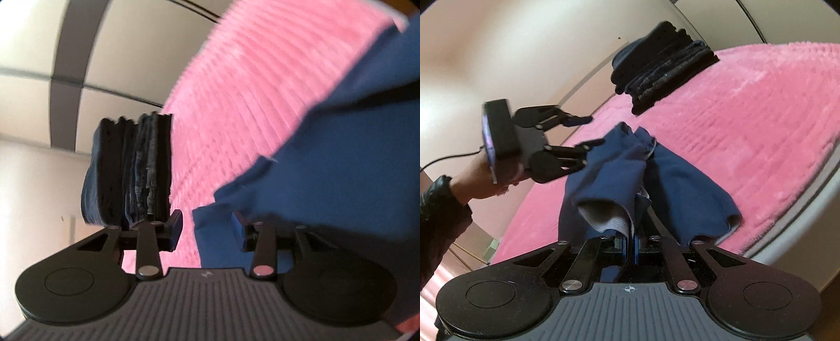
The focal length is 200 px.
What's the camera's distance to the spot at [490, 96]? (in m) A rough figure will do.
1.4 metres
How far is the spot at [601, 84] from where the picture was taken? (in m) A rough figure will do.
1.6 metres
Checking: how far is the spot at [592, 46] from my camera right now? (in m) A rough figure will do.
1.4 metres
Say the depth of the spot at [554, 172]. (in m) A rough figure will do.
0.3 metres
How far away does the spot at [497, 78] sit from the point where this was shot? (in m) A rough figure will do.
1.4 metres
